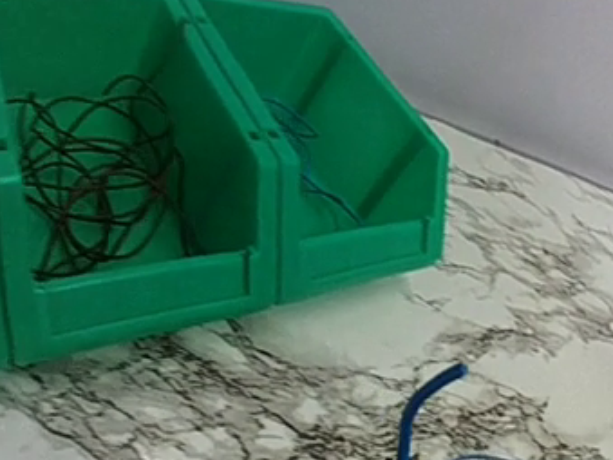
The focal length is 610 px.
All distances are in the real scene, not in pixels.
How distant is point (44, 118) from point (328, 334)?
0.187 m

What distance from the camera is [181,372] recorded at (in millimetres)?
266

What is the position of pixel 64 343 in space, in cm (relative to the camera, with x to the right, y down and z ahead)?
(-9.0, 4.3, 21.4)

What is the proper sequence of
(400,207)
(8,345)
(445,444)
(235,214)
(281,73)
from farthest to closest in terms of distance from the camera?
1. (281,73)
2. (400,207)
3. (445,444)
4. (235,214)
5. (8,345)

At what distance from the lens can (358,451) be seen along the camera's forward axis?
0.908 feet

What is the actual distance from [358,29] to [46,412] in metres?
0.394

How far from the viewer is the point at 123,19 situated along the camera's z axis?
31.2 centimetres

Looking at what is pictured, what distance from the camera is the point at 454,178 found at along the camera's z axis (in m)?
0.483

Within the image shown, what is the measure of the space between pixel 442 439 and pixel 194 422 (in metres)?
0.130

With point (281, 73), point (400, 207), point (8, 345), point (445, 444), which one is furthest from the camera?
point (281, 73)

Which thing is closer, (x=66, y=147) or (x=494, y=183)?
(x=66, y=147)

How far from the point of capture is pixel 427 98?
55.7 cm

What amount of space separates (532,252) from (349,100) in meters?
0.199

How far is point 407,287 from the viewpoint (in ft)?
1.218

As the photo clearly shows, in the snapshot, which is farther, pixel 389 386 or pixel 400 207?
pixel 400 207

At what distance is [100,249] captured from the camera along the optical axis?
283mm

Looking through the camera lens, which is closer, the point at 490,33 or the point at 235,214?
the point at 235,214

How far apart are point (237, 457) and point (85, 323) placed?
8.6 centimetres

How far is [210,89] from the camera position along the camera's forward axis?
11.06 inches

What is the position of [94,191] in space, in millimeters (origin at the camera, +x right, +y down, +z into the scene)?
(-109, -18, 303)

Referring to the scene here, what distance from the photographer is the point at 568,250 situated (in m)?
0.488

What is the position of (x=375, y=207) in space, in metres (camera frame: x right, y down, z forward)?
(0.042, -0.014, 0.375)

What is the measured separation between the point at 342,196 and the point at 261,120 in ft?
0.431
